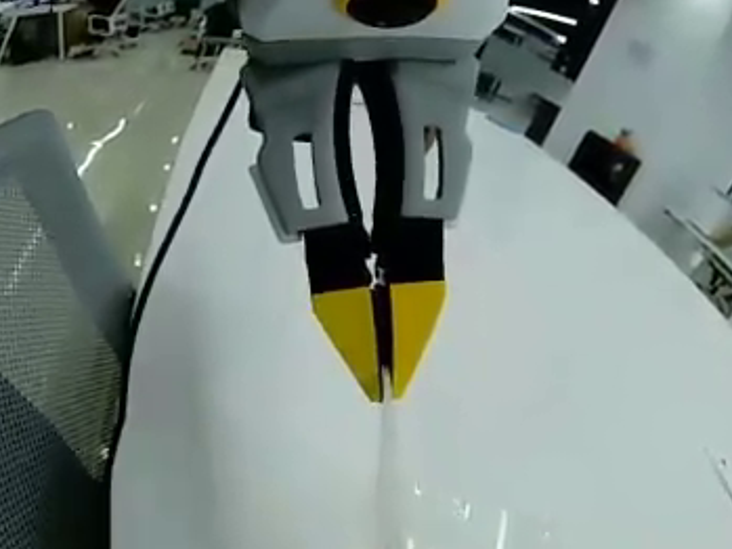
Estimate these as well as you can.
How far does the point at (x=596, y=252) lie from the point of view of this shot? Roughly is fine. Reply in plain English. Depth: 0.7 meters.
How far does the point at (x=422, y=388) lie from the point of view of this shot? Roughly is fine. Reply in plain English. Depth: 0.3 meters.
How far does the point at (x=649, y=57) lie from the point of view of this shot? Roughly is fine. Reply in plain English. Depth: 2.0 meters.
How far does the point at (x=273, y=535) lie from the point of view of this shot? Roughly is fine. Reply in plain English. Depth: 0.2 meters.
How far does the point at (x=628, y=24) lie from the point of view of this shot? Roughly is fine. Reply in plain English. Depth: 2.0 meters.
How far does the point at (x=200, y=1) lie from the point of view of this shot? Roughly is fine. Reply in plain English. Depth: 3.9 meters.
